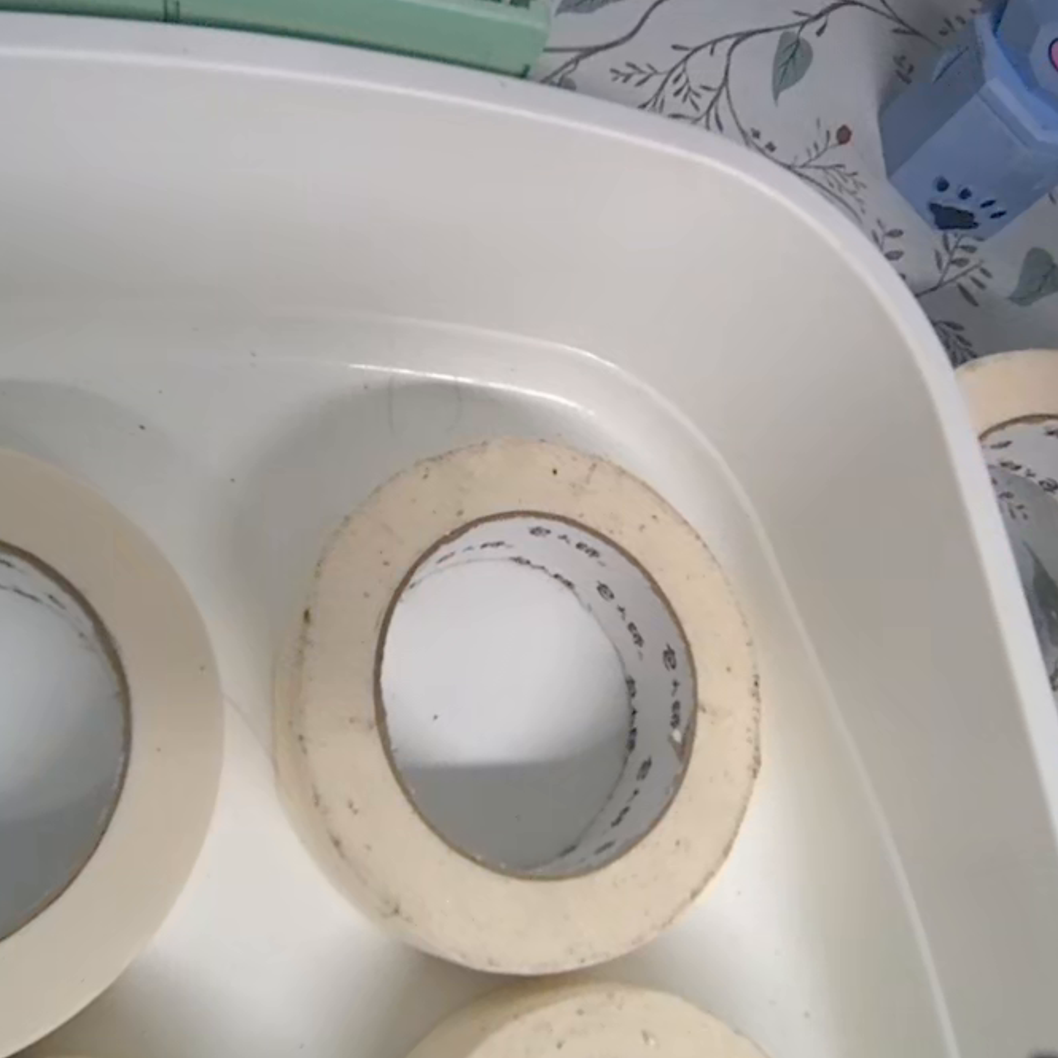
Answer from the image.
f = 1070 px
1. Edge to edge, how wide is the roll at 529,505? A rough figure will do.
12 centimeters
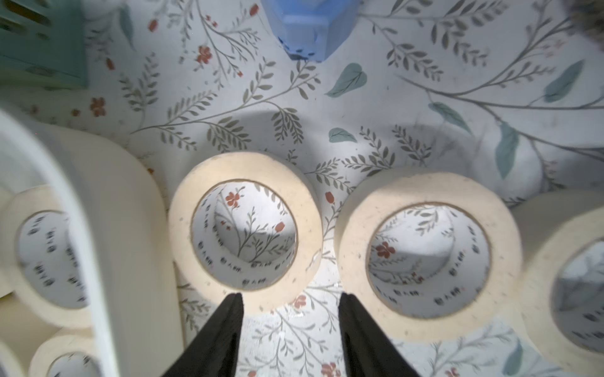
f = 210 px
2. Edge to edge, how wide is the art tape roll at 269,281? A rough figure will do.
12 centimeters
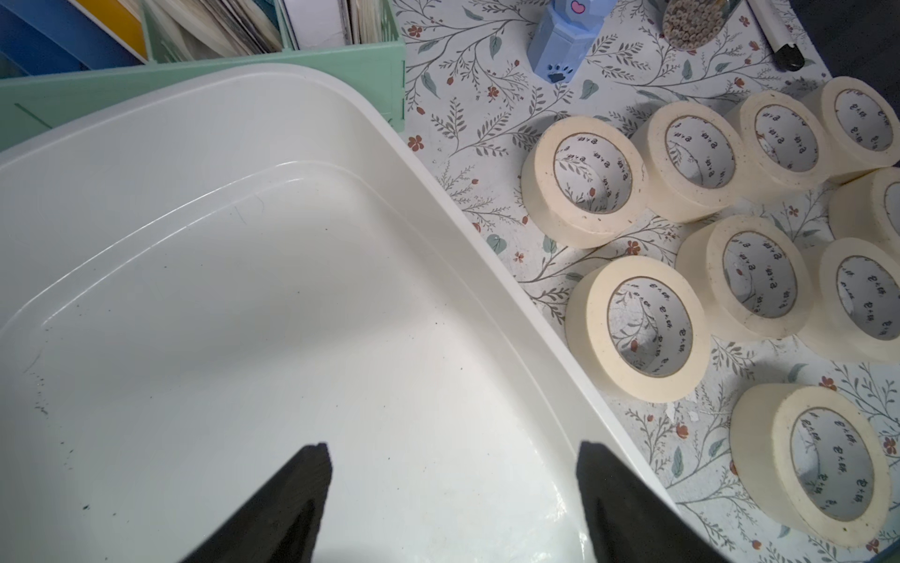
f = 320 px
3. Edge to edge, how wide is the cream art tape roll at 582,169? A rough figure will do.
11 centimeters
